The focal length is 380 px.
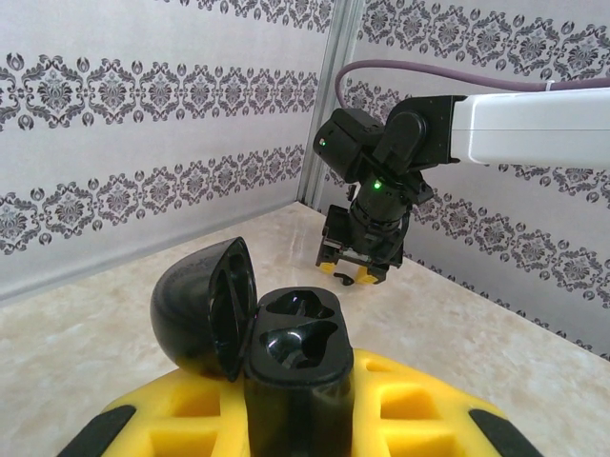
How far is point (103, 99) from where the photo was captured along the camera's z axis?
1.348ft

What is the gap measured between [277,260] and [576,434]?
0.392m

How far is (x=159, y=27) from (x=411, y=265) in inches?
19.06

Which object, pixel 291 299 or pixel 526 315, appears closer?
pixel 291 299

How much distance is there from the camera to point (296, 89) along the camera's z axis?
0.649 metres

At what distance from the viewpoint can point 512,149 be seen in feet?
0.950

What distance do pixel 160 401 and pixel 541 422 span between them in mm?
449

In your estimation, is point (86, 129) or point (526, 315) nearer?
point (86, 129)

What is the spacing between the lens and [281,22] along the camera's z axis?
21.96 inches

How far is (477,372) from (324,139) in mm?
317

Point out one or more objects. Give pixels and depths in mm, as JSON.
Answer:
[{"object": "black charging case", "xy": [294, 352], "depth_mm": 79}]

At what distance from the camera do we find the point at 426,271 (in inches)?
23.61

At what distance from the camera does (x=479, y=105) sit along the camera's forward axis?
297 mm

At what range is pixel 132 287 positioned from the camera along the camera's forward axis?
17.45 inches

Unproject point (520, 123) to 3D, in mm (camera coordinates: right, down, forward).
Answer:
(168, -82, 281)

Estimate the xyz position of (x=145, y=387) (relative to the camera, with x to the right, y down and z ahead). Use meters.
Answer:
(-0.028, 0.029, 0.069)

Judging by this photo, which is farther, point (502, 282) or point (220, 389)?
point (502, 282)

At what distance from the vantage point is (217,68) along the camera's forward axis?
1.666ft
